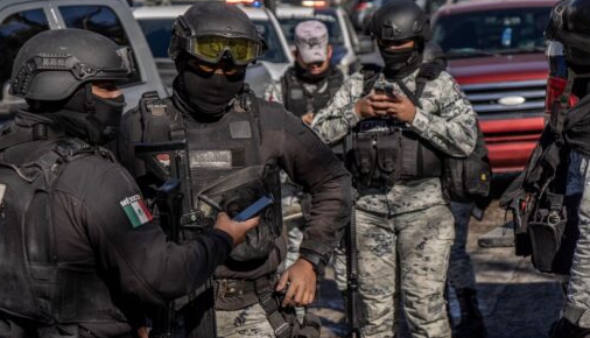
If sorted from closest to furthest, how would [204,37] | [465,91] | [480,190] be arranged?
[204,37] < [480,190] < [465,91]

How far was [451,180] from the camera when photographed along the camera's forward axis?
6.22 meters

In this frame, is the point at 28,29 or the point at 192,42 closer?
the point at 192,42

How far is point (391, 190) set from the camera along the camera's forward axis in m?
6.23

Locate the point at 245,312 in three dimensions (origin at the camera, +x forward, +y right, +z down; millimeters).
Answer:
(4592, -165, 480)

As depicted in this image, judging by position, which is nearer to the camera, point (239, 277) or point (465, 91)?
point (239, 277)

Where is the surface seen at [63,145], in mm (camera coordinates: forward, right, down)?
(3602, -607, -63)

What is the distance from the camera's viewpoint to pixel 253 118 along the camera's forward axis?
15.1ft

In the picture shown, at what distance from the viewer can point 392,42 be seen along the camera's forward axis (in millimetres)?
6199

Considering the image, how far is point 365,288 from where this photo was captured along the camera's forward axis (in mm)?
6213

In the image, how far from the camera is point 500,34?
13.3 m

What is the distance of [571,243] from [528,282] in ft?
15.7

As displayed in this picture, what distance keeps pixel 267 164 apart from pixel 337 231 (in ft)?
1.11

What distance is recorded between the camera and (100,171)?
11.7ft

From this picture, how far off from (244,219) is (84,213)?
0.57m

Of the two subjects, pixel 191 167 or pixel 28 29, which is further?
pixel 28 29

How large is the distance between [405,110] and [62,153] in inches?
104

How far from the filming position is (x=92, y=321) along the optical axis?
3636 millimetres

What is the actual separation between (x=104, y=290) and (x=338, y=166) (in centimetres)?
131

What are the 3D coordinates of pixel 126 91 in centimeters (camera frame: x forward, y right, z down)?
(778, -95, -44)

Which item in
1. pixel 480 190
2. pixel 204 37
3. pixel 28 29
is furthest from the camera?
pixel 28 29

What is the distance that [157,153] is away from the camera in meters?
4.35

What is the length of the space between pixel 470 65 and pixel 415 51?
591 cm
